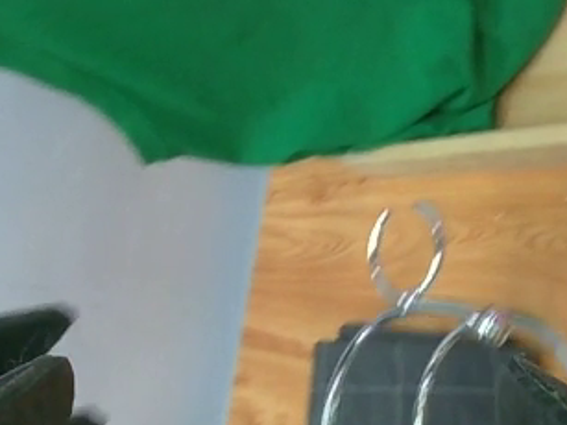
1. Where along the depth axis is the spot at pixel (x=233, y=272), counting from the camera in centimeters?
94.1
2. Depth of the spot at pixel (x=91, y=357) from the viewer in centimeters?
83.0
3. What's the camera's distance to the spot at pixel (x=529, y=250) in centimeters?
56.6
